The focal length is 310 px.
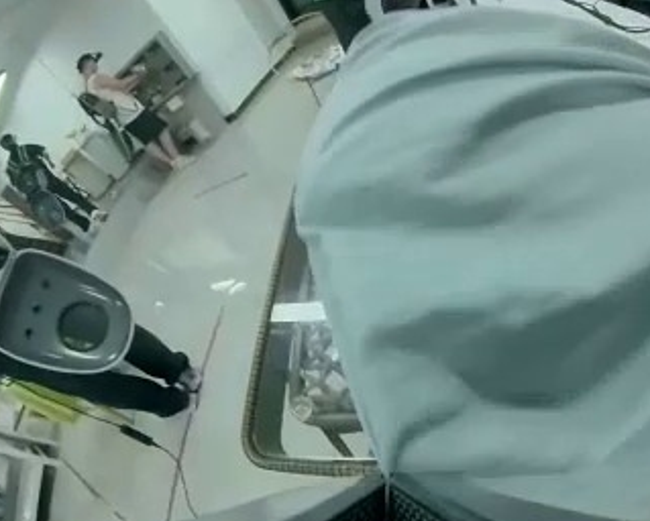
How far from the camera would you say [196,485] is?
1.10 metres

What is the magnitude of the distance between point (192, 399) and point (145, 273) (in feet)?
4.67

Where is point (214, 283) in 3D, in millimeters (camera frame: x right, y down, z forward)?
(-649, 125, 1817)

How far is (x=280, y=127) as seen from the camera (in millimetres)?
2740

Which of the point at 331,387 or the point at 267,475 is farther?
the point at 267,475

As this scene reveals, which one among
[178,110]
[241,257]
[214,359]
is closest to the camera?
[214,359]

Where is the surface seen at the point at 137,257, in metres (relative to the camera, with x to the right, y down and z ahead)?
(-1.697, -0.077, 2.700)

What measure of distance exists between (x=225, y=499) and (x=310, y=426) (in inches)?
43.32

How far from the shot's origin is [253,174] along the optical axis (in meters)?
2.41

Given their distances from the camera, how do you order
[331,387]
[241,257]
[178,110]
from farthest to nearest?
[178,110], [241,257], [331,387]

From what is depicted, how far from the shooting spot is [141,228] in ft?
10.04

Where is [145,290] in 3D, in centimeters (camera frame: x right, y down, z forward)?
(-137.1, 18.1, 226.4)

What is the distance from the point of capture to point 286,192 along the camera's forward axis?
6.588ft

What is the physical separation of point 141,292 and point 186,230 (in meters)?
0.58

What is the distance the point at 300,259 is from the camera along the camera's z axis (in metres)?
0.49

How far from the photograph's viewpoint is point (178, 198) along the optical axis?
116.71 inches

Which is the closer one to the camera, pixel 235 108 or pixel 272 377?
pixel 272 377

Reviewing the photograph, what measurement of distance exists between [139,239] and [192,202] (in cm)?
74.5

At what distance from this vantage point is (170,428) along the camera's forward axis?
1.36 m

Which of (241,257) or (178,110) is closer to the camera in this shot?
(241,257)

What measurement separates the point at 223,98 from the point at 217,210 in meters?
1.91

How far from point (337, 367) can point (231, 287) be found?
58.12 inches

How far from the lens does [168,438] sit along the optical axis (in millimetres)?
1332
